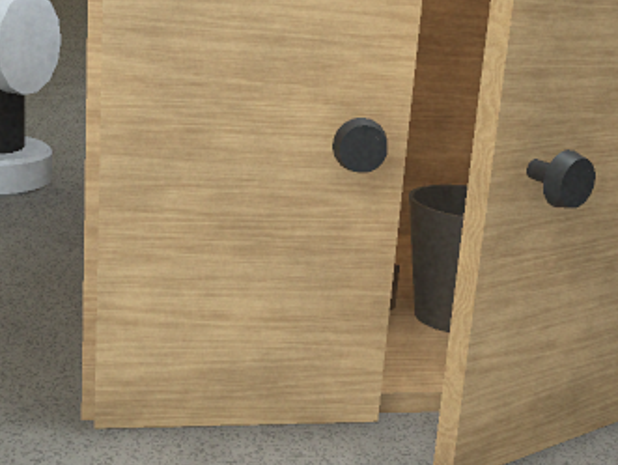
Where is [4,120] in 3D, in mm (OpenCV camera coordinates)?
(-280, -104, 920)

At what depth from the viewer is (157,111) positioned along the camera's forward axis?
47.8 centimetres

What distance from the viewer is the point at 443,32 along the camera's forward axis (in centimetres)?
80.5

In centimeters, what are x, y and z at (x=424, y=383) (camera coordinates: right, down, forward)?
(6.9, 9.0, 57.7)

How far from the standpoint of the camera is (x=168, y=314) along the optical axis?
51.2 cm

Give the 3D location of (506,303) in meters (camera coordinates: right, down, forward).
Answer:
(0.098, 0.035, 0.477)

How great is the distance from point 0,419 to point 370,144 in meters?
0.248

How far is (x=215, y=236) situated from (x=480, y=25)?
1.317 feet

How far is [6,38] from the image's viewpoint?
87.1 centimetres

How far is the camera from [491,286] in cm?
46.7

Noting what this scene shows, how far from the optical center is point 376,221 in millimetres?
513

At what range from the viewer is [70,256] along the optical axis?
78.0cm

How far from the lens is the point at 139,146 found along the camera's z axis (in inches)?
18.98

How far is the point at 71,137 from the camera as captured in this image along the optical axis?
1.166 meters
